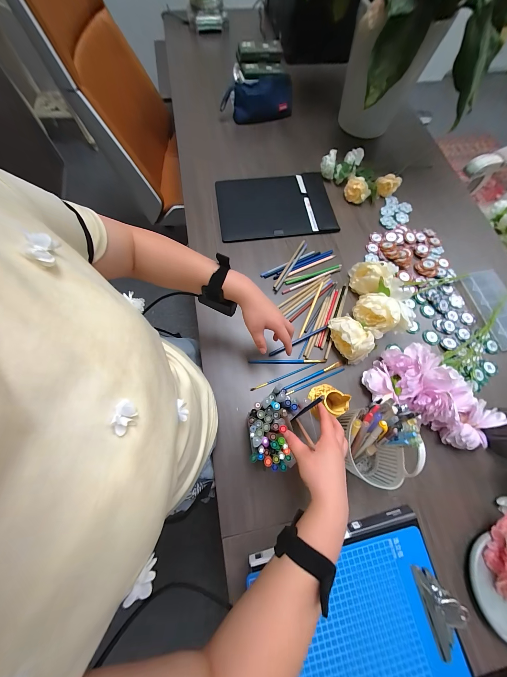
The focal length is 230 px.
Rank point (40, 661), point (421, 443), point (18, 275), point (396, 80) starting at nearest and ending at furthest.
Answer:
1. point (40, 661)
2. point (18, 275)
3. point (421, 443)
4. point (396, 80)

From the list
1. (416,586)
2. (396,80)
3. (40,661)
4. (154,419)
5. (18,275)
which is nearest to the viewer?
(40,661)

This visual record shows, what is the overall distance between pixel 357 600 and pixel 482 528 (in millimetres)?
264

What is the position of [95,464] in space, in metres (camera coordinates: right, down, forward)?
(-0.109, 0.087, 0.160)

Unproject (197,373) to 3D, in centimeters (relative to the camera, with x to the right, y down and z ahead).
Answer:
(-9.8, 6.2, 41.1)

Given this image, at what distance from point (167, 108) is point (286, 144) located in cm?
59.1

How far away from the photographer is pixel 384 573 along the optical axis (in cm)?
39.0

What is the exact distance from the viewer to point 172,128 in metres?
1.054

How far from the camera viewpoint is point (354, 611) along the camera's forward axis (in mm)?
375

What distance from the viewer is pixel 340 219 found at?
70.6 centimetres

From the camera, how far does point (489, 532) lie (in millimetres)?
416

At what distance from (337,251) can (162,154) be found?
1100 mm

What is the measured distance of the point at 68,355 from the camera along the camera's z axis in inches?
6.42

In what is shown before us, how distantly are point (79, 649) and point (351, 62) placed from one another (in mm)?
1300

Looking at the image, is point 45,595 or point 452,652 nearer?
point 45,595

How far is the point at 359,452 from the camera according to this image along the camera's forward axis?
0.423 metres

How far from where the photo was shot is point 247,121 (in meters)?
0.814

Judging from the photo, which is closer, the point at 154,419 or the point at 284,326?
the point at 154,419

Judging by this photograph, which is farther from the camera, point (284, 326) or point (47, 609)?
point (284, 326)

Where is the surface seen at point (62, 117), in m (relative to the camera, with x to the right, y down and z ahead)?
(-1.243, -1.435, 1.512)

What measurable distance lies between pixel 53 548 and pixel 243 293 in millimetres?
318

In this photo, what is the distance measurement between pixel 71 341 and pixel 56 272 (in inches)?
2.34

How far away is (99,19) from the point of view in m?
0.727
